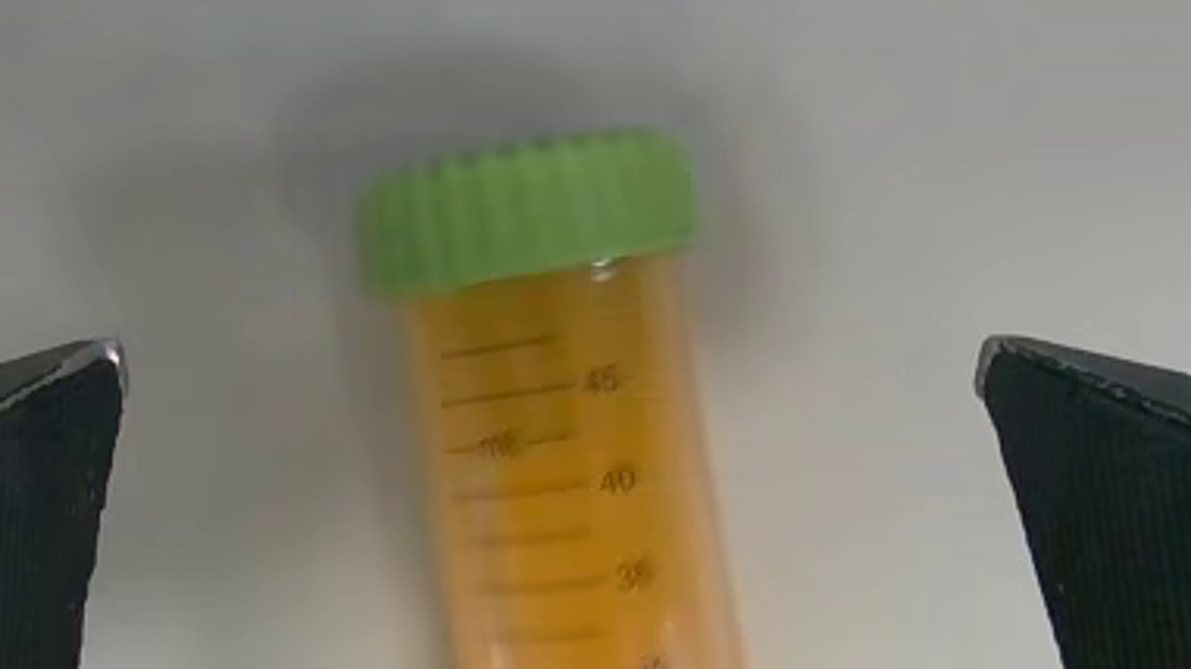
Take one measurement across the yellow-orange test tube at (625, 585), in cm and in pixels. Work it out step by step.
True size ≈ 2.8 cm
Edge pixels: (446, 610), (725, 572)
Size in pixels = √((725 - 446)² + (610 - 572)²) = 282 px
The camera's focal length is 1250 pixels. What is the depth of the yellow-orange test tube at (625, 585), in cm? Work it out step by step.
Distance = focal length · true size / size in pixels = 1250 · 2.8 / 282 = 12.4 cm
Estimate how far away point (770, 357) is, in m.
0.136
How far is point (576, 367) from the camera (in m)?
0.119
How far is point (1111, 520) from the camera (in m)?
0.083
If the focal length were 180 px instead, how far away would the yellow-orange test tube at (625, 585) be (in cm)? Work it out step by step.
Distance = focal length · true size / size in pixels = 180 · 2.8 / 282 = 1.8 cm
